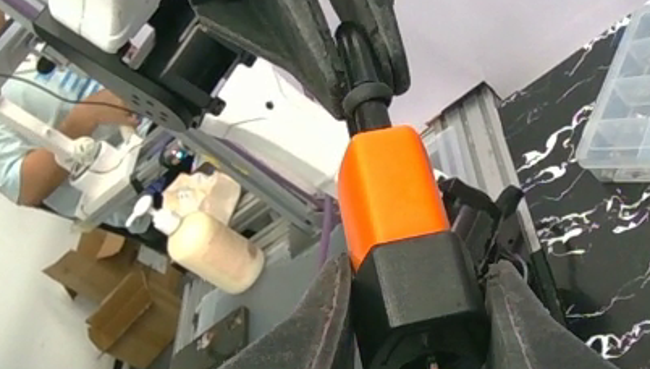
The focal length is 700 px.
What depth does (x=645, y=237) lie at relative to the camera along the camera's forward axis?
0.583 meters

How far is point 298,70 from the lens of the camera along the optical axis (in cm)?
17.9

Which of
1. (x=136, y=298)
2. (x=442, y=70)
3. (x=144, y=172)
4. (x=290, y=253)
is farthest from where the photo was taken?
(x=136, y=298)

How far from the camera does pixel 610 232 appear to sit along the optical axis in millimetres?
614

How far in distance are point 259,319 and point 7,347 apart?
1.881 metres

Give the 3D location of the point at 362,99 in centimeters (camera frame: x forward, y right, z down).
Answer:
(15.5, 0.9, -1.9)

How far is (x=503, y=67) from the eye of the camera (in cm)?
86.6

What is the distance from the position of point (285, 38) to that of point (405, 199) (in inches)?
2.87

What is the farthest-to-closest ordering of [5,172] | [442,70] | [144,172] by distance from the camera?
[5,172] → [144,172] → [442,70]

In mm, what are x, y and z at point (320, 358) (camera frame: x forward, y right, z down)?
(92, 0, 22)

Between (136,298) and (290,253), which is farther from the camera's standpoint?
(136,298)

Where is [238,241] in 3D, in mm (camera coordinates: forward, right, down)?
(1008, -115, 80)

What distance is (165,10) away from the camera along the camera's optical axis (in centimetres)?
53.8

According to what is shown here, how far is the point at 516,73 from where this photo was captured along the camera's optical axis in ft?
2.820

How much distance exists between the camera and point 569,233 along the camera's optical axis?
65.1 centimetres

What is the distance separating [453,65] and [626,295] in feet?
1.315

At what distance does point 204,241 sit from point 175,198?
17.2cm

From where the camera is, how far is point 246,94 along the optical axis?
54.7 cm

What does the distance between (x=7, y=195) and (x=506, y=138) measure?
120.1 centimetres

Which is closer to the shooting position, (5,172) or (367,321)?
(367,321)

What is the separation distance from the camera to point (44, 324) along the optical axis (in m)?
2.674

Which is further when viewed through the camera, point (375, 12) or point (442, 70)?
point (442, 70)

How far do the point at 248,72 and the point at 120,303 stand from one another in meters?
2.292
